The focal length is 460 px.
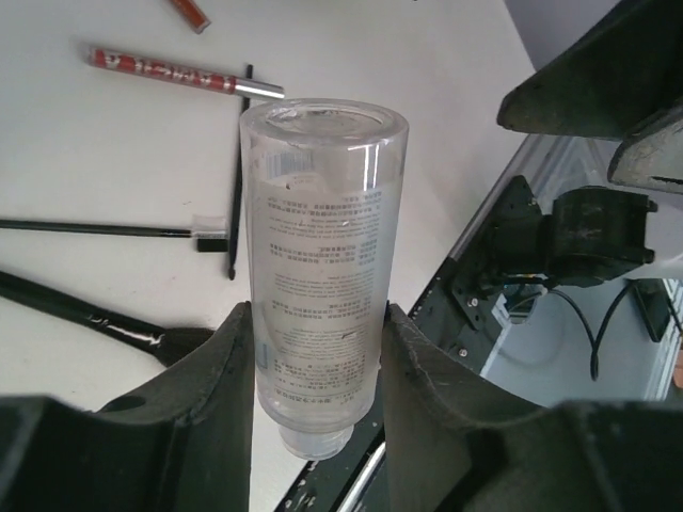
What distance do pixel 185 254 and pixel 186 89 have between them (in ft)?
0.382

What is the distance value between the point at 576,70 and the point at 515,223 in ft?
0.992

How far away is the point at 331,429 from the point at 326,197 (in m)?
0.076

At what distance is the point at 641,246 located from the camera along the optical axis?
0.403 meters

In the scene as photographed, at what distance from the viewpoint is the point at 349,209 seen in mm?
109

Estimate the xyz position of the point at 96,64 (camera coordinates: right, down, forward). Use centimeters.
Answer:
(-15.3, -11.9, 27.8)

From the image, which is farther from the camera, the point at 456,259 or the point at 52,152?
the point at 456,259

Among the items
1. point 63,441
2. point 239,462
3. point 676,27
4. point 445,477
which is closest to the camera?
point 63,441

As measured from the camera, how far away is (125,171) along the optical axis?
0.290 metres

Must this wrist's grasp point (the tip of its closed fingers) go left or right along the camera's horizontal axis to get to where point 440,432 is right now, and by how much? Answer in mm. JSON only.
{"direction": "right", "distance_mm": 19}

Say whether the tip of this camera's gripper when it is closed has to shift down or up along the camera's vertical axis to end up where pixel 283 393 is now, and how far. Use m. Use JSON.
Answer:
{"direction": "down", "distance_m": 0.022}

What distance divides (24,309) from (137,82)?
0.159m

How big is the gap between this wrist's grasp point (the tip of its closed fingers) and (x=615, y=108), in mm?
167

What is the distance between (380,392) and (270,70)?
0.287m

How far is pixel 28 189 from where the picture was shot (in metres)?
0.256

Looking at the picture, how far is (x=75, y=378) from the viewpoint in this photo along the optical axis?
0.265m

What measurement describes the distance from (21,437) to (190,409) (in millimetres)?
36

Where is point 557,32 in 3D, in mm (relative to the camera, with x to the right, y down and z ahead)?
(295, -306, 633)

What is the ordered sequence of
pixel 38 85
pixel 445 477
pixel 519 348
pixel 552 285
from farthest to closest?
pixel 519 348 > pixel 552 285 > pixel 38 85 > pixel 445 477

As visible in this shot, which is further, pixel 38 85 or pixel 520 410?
pixel 38 85

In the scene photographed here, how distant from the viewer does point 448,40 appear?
0.508 meters

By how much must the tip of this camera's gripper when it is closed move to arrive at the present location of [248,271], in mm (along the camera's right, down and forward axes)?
(-64, -7, 191)

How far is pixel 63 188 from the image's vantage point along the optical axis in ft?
0.875

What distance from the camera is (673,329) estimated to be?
87.1cm

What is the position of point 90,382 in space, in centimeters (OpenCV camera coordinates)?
(-15.2, 7.7, 27.0)

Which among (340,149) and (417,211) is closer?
(340,149)

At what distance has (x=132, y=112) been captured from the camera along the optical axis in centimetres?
29.4
